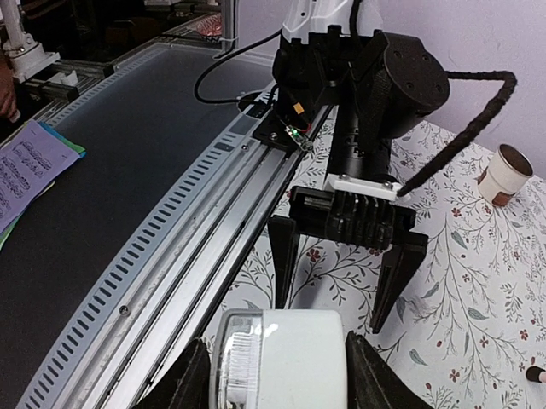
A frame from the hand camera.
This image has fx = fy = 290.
From the look of it, the spot at pixel column 475, row 225 is 365mm from the camera.
Looking at the spot at pixel column 293, row 100 and the spot at pixel column 169, row 274, what sits nearer the lens is the spot at pixel column 169, row 274.
Looking at the spot at pixel column 157, row 40 and the spot at pixel column 80, row 309, the camera sits closer to the spot at pixel column 80, row 309.
The image puts the spot at pixel column 96, row 49 at a depth of 2338mm.
In camera coordinates, the spot at pixel column 352, row 392 has a depth of 71mm.
The distance separating the spot at pixel column 352, row 392 and the spot at pixel column 96, row 49 is roughly 3358mm.
